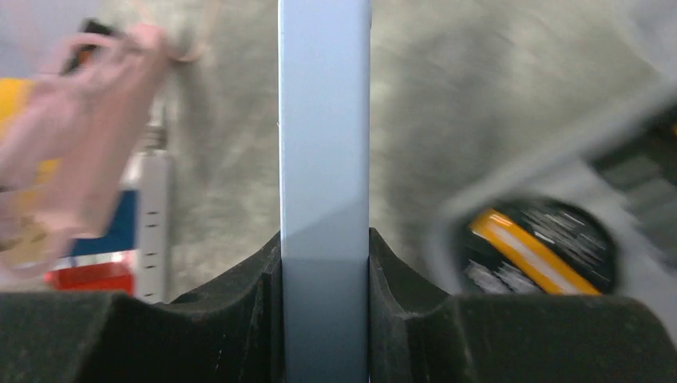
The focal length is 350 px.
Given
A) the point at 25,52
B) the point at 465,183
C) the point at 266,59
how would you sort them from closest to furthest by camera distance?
the point at 465,183 < the point at 266,59 < the point at 25,52

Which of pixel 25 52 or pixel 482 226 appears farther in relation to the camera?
pixel 25 52

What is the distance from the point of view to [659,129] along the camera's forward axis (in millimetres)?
87

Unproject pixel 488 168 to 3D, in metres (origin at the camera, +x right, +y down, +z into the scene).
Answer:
(0.056, -0.008, 0.133)

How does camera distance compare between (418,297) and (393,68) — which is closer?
(418,297)

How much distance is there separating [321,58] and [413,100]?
0.222 feet

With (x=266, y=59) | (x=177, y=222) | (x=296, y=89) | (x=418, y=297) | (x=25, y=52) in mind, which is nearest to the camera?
(x=418, y=297)

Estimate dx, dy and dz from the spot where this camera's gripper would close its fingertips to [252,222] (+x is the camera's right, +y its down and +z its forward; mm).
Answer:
(-60, 4, 98)

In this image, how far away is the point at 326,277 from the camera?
10.5 centimetres

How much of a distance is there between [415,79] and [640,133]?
8.8 cm

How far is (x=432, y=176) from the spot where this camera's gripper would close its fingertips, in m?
0.050

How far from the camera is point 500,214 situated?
0.369 ft

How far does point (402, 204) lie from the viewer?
0.160 meters

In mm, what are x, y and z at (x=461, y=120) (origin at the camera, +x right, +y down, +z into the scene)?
(48, -28, 141)

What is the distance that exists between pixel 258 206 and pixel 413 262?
0.419 feet

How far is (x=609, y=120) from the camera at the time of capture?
0.091m

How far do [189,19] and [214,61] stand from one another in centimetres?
7.4

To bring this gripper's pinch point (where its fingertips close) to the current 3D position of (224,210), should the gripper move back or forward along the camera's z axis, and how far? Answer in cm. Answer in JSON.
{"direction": "forward", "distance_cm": 12.6}

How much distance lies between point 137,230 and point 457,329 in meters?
0.377

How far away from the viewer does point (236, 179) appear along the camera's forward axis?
0.263 metres

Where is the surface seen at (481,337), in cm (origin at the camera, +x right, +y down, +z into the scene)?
(1.2, 1.3, 3.1)

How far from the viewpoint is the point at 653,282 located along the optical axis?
89 millimetres

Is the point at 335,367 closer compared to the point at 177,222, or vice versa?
the point at 335,367

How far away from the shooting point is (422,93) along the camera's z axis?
0.154 meters

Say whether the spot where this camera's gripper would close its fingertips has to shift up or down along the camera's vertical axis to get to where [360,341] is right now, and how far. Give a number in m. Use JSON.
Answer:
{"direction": "down", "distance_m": 0.028}

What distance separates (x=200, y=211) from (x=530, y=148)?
26.8 centimetres

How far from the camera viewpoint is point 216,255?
11.17 inches
